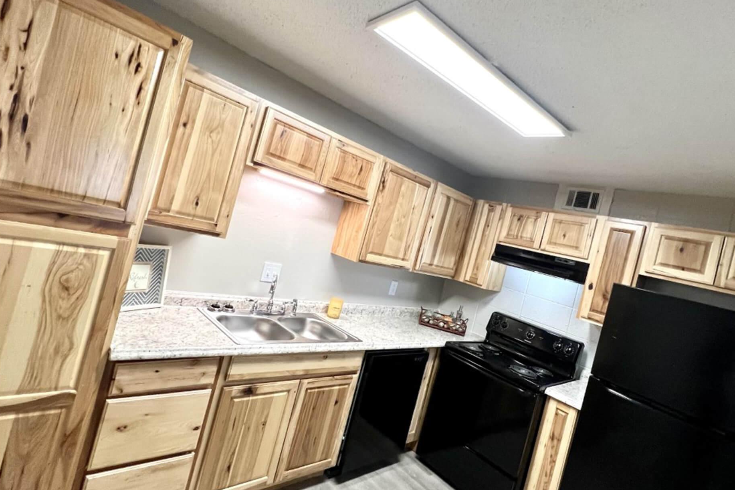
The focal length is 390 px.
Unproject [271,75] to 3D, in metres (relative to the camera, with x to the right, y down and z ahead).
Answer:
(-0.56, -1.01, 2.27)

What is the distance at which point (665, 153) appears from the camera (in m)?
1.91

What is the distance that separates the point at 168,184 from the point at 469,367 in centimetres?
226

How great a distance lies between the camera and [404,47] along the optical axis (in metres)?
1.51

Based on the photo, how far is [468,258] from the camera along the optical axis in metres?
3.39

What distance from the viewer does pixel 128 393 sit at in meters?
1.68

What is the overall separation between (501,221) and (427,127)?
3.79 feet

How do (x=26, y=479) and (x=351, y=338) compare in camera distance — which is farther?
(x=351, y=338)

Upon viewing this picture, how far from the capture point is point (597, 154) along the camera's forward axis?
2172mm

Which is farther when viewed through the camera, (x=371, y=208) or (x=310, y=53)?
(x=371, y=208)

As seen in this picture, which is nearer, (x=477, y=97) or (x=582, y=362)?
(x=477, y=97)

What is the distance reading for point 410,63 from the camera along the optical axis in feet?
5.56

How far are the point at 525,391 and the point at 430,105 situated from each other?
1907 mm

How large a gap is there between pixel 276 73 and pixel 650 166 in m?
2.27

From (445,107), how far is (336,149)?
713 millimetres

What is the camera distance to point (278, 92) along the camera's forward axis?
231 centimetres

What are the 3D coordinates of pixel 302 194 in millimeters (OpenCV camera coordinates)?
(-442, -359, 2687)

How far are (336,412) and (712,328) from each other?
79.8 inches

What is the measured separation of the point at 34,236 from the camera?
1313mm

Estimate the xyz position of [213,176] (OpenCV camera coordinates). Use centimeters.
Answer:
(-78, -35, 199)

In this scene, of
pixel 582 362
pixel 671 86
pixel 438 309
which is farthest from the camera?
pixel 438 309

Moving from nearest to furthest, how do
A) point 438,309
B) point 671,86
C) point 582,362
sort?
point 671,86 < point 582,362 < point 438,309

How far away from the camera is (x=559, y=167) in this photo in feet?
8.74
